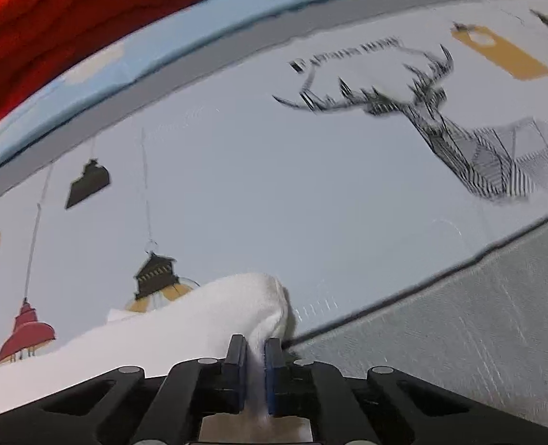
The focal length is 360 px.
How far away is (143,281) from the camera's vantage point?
230 millimetres

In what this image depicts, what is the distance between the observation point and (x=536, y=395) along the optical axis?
12.4cm

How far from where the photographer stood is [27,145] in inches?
17.75

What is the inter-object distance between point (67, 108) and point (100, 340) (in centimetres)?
42.2

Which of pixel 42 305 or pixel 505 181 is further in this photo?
pixel 42 305

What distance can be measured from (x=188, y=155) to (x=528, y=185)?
0.266m

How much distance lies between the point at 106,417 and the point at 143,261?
0.621 ft

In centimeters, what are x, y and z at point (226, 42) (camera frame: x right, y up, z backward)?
(-6.0, 24.2, -43.3)

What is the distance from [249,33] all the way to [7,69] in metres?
0.480

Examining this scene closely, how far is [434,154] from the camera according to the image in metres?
0.229

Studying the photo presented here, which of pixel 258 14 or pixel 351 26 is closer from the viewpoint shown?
pixel 351 26

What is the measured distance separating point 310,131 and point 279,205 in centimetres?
7.6

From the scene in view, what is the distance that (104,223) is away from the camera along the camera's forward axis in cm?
27.9

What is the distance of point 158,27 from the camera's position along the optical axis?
511 millimetres

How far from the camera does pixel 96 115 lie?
0.419 m

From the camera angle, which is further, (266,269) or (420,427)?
(266,269)

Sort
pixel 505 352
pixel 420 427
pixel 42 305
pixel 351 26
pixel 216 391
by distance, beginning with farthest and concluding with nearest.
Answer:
pixel 351 26 → pixel 42 305 → pixel 505 352 → pixel 216 391 → pixel 420 427

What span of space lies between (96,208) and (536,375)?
34.5 cm

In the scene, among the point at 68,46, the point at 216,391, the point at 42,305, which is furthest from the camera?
the point at 68,46

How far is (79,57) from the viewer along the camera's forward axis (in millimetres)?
556

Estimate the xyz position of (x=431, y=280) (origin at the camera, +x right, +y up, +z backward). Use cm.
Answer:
(8.5, -2.9, -17.8)

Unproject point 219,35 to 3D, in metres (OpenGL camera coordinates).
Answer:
(-0.073, 0.262, -0.448)

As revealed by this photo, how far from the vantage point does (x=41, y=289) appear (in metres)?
0.255
